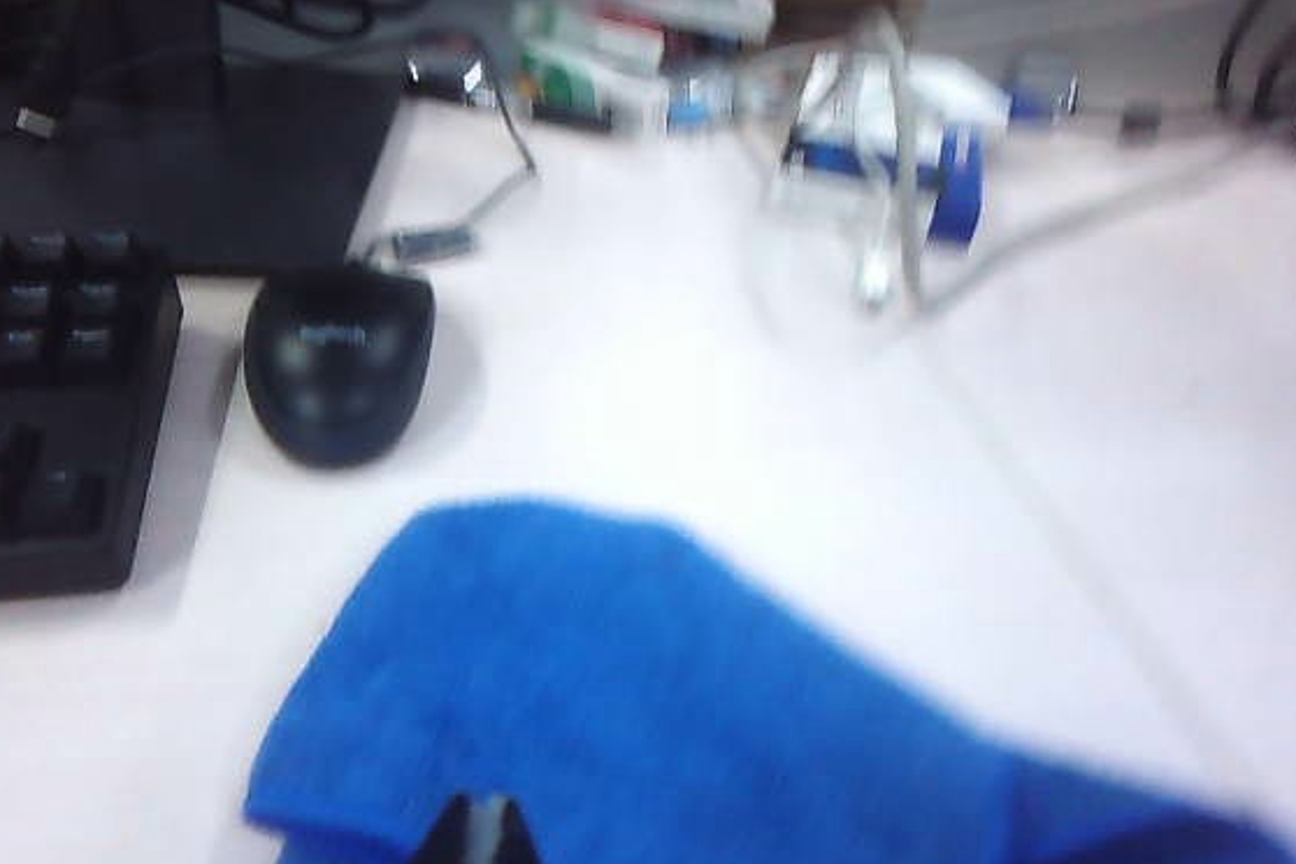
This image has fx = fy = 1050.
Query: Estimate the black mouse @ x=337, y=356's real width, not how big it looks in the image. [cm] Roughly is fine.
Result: about 6 centimetres
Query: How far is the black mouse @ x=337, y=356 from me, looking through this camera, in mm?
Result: about 334 millimetres
